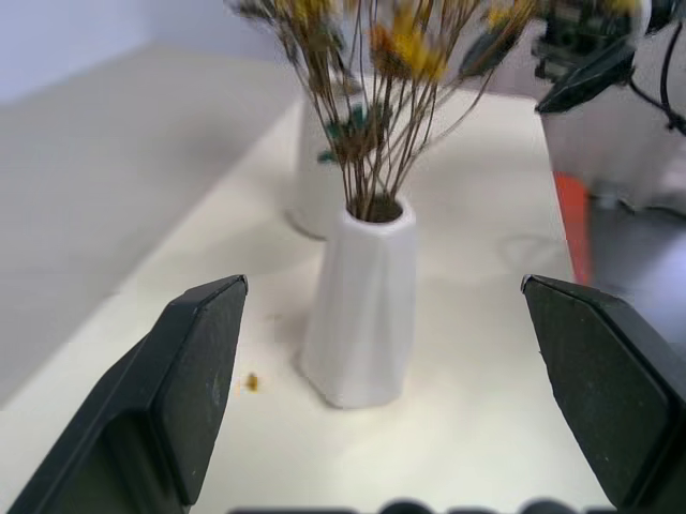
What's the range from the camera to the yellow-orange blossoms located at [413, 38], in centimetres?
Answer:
15.8 cm
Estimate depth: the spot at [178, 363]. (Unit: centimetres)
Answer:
6.5 cm
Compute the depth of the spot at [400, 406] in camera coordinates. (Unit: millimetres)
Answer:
288 mm
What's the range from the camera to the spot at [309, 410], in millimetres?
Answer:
283 mm
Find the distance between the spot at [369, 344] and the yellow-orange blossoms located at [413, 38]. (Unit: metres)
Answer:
0.157 m
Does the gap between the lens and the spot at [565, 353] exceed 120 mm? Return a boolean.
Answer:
false
